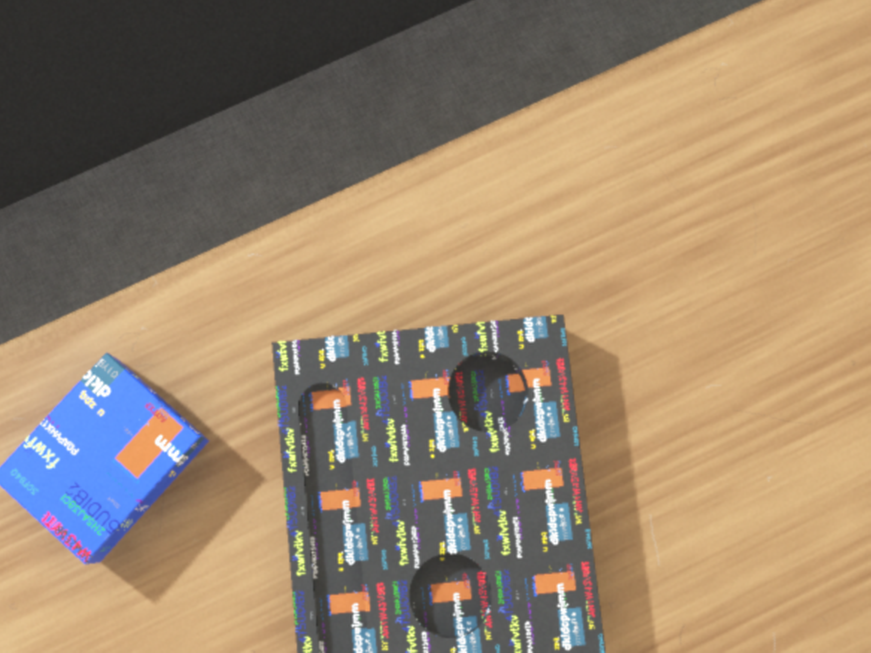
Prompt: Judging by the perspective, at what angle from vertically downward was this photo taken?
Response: 9°

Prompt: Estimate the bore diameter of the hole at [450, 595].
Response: 4.4 cm

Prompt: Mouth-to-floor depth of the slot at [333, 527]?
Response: 0.8 cm

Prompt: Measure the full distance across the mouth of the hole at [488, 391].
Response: 4.4 cm

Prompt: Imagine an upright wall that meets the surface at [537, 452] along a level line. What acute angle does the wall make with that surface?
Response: 90°

